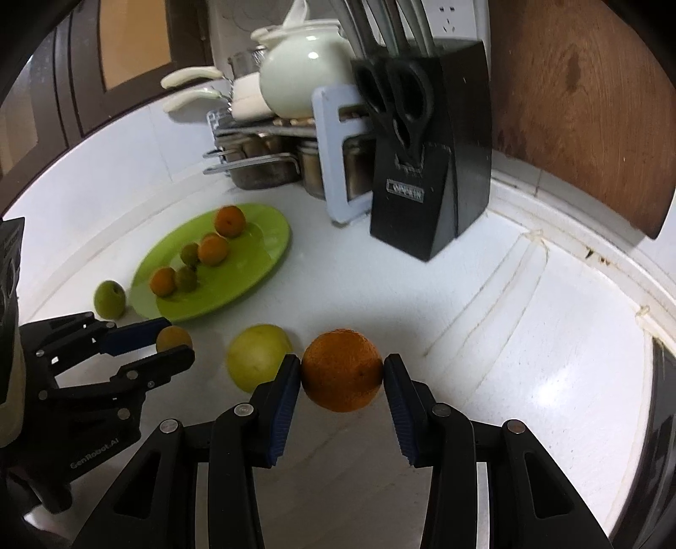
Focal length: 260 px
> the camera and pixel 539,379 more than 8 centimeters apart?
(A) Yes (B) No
(A) Yes
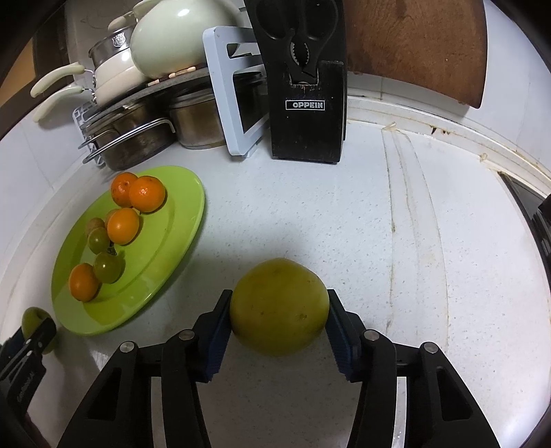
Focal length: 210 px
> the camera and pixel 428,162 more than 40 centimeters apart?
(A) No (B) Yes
(A) No
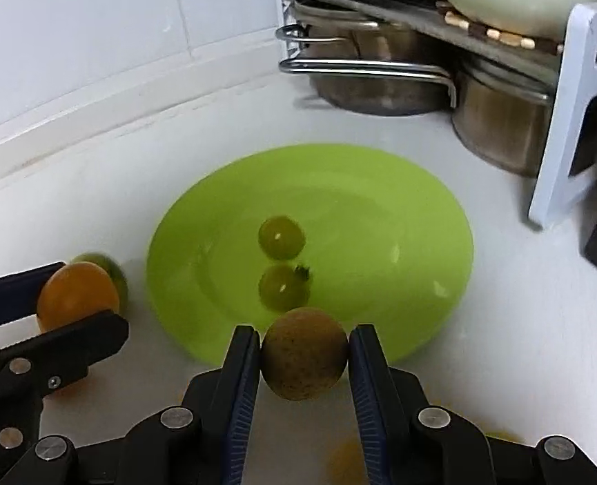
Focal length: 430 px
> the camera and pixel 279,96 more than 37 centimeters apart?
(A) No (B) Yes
(B) Yes
